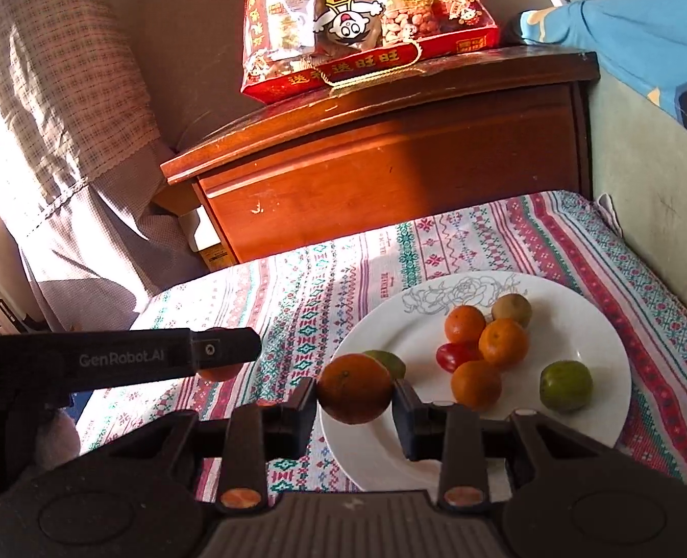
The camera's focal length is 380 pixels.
Question: Can you tell how far the surface at x=626, y=312 is from the camera? Answer in inches. A rough figure will do. Answer in a sentence.
Answer: The camera is 9 inches from the surface at x=626, y=312.

Question: Is it the surface at x=127, y=224 or the surface at x=397, y=98 that's farther from the camera? Tell me briefly.
Answer: The surface at x=127, y=224, by depth.

Question: which of the surface at x=165, y=36 and the surface at x=359, y=249 does the camera see from farther away
Answer in a sentence.
Answer: The surface at x=165, y=36 is more distant.

Question: Please determine whether the surface at x=161, y=213 is closer to the camera than the surface at x=462, y=42.
Answer: Nope.

Question: Find the real distance, not the image one, between the surface at x=359, y=249 and the surface at x=127, y=224. Answer in inches. A rough figure will do. Tell me briefly.
Answer: Straight line: 16 inches.

